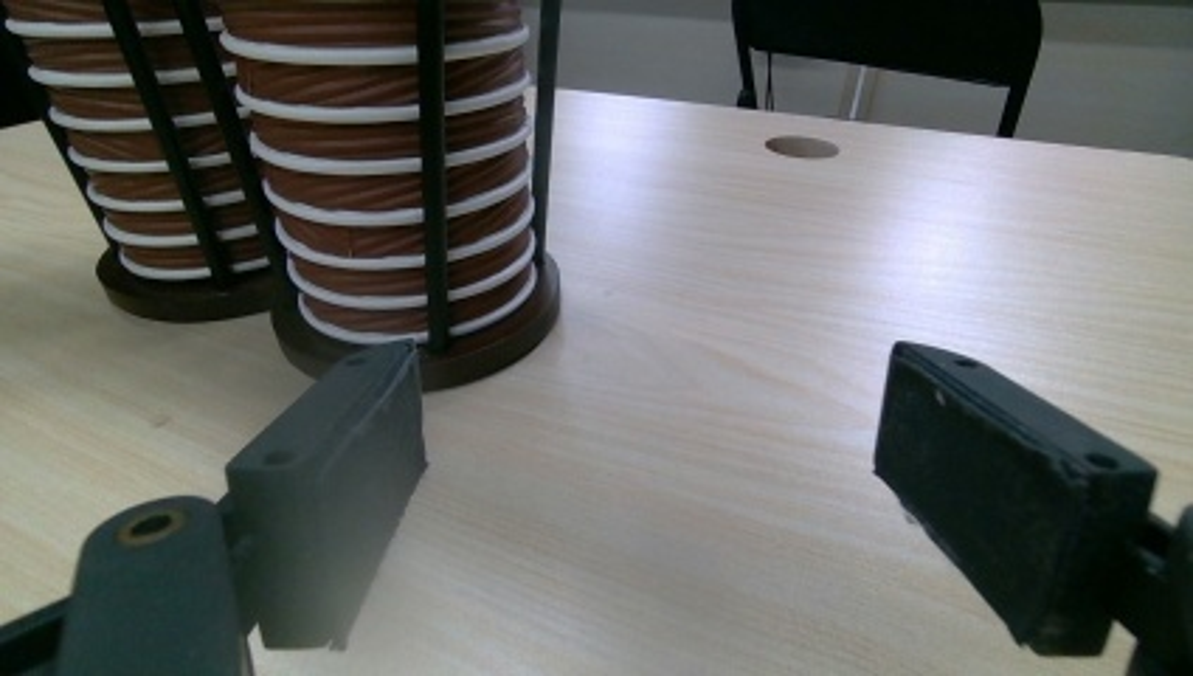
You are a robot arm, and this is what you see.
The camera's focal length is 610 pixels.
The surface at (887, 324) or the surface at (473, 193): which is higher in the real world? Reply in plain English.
The surface at (473, 193) is higher.

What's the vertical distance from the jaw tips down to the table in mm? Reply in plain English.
I'd estimate 62mm.

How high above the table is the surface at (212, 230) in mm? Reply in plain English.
It's 35mm up.

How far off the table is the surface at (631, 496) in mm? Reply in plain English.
Its height is 0mm.

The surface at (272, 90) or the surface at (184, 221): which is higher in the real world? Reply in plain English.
It's the surface at (272, 90).

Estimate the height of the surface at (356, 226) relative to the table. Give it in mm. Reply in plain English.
Its height is 57mm.

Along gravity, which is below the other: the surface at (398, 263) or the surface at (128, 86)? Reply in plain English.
The surface at (398, 263) is lower.

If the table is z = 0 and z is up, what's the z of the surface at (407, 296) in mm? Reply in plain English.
It's 32mm up.

